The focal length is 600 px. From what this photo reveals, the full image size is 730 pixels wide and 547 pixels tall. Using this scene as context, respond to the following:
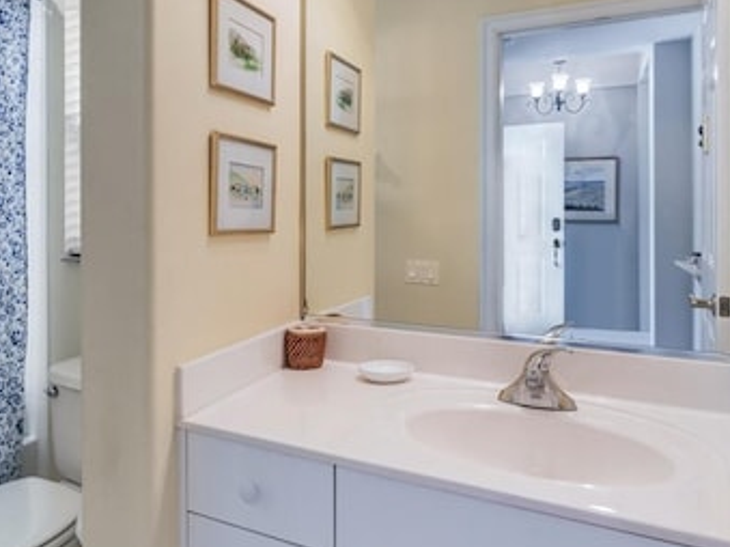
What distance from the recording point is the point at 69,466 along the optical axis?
1878mm

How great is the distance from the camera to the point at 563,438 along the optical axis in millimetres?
1237

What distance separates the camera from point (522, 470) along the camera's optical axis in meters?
1.25

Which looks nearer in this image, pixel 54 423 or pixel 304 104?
pixel 304 104

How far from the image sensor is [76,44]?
78.1 inches

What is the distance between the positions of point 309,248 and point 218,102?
0.50 m

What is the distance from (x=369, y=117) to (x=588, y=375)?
0.82m

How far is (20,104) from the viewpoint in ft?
6.36

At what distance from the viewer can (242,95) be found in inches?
50.5

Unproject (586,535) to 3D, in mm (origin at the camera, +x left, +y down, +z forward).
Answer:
(-275, 339, 844)

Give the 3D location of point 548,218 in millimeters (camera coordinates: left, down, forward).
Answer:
(-401, -126, 1488)

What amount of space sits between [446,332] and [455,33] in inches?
29.1

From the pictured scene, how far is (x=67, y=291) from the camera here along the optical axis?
80.4 inches

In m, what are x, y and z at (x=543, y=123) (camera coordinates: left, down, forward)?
(-0.39, -0.34, 1.49)

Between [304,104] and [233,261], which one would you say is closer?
[233,261]

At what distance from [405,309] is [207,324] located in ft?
1.81

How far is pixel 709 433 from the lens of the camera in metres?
1.18

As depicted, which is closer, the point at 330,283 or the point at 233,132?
the point at 233,132

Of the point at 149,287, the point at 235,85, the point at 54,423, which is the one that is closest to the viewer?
the point at 149,287

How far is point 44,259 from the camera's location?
2025mm

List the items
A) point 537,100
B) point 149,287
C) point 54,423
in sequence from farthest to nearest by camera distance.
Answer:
point 54,423, point 537,100, point 149,287

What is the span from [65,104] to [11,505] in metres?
1.36

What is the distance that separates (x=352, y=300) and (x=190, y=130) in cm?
67
